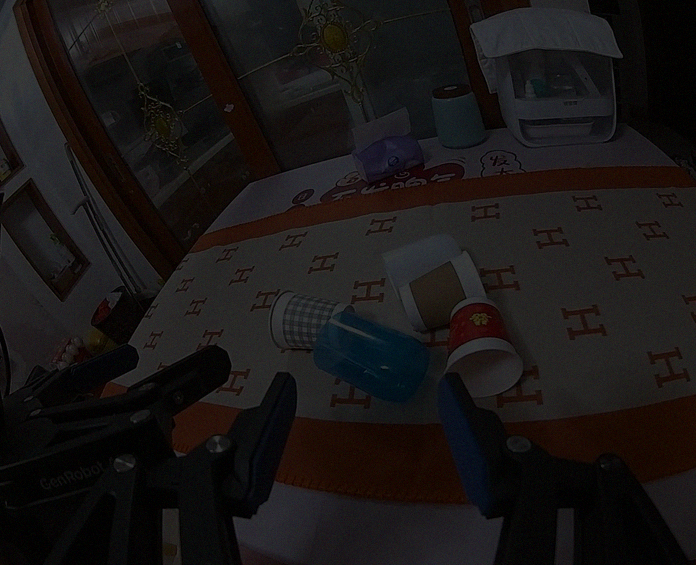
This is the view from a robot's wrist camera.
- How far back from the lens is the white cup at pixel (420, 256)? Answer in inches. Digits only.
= 14.8
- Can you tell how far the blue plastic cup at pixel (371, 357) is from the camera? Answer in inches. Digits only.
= 11.8
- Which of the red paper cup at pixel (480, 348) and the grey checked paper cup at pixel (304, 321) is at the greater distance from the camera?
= grey checked paper cup
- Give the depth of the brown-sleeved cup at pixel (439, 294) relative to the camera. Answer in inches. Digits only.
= 12.8
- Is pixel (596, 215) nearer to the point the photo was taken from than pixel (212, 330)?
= Yes.
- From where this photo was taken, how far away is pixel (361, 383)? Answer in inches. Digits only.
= 11.9
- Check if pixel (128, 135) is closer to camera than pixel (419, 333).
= No.
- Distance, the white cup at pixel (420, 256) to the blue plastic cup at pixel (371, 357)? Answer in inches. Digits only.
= 5.5
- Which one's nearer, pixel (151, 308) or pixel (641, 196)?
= pixel (641, 196)
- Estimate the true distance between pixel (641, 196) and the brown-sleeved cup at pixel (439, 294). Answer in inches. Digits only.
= 16.5
